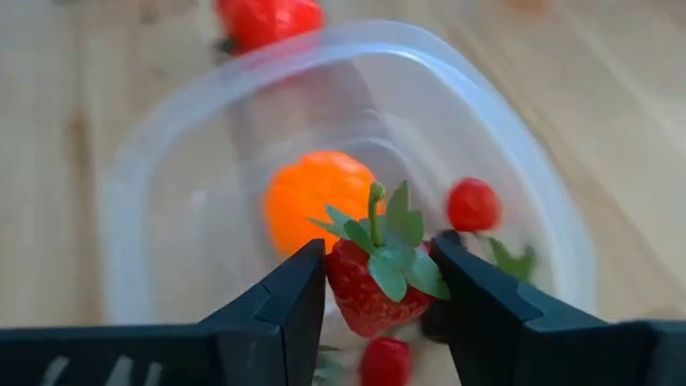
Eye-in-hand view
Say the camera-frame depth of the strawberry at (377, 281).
8.7 centimeters
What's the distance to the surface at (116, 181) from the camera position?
20.6 centimeters
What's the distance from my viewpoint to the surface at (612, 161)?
18.1 centimeters
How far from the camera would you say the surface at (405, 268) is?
9.0 centimeters
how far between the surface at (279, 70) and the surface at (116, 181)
11.8 centimeters
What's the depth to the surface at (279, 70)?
19.2 centimeters
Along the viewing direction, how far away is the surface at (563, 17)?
22.2 centimeters
